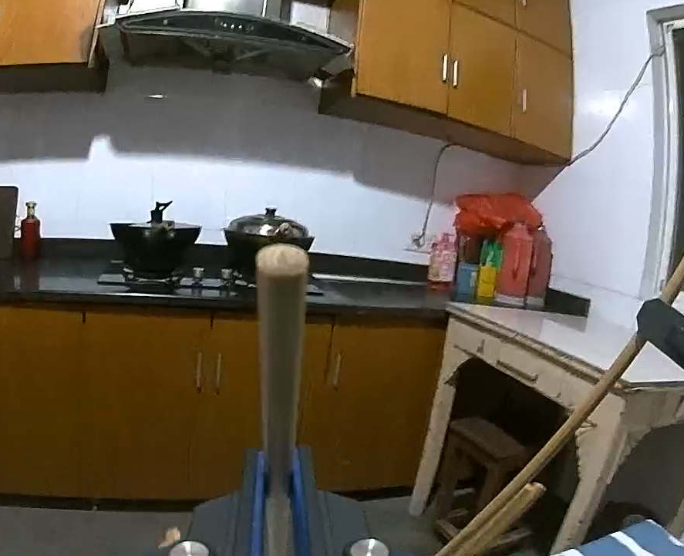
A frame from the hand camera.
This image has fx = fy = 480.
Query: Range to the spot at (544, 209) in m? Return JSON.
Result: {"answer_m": 2.21}
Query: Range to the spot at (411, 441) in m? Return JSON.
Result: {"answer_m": 1.68}
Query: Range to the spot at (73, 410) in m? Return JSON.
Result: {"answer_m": 1.23}
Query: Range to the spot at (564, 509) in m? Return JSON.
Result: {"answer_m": 1.62}
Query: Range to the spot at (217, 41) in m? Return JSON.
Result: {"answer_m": 1.45}
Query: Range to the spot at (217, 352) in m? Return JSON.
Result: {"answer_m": 1.37}
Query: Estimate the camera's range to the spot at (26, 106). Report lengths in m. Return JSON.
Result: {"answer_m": 1.52}
